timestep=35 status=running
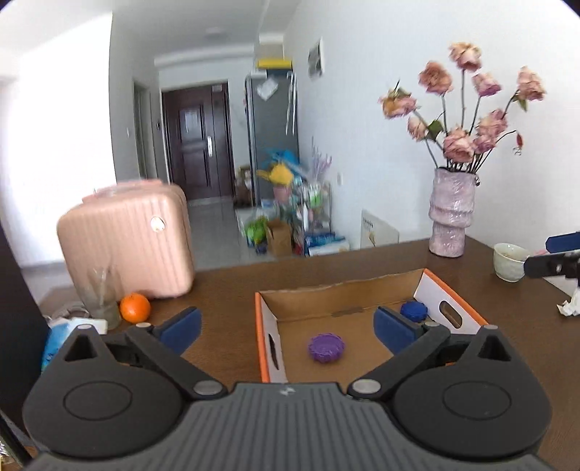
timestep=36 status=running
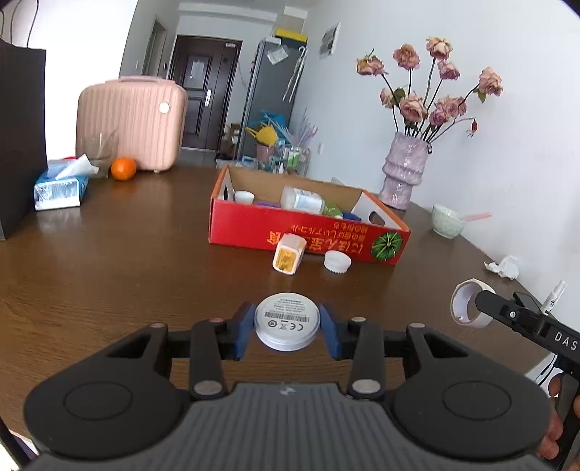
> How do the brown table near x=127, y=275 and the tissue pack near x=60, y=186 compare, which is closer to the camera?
brown table
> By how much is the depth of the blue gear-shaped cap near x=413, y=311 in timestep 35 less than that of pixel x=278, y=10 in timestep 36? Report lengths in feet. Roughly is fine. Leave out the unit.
9
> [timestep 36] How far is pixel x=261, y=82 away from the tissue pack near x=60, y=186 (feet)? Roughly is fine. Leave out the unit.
10
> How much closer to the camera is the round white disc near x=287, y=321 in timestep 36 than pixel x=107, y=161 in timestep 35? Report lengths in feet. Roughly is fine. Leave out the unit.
7
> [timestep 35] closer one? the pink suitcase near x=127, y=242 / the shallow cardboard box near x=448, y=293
shallow cardboard box
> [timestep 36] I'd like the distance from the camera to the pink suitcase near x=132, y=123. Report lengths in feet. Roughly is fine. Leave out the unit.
2
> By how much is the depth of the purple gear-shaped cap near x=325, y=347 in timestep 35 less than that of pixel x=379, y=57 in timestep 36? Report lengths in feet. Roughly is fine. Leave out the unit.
3
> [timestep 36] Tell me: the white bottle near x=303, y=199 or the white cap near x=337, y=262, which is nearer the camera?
white cap
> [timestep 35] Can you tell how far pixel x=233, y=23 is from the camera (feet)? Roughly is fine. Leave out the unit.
8
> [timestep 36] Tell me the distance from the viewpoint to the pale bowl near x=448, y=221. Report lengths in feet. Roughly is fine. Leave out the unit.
2
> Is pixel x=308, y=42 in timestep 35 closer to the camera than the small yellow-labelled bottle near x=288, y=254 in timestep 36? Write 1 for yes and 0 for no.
0
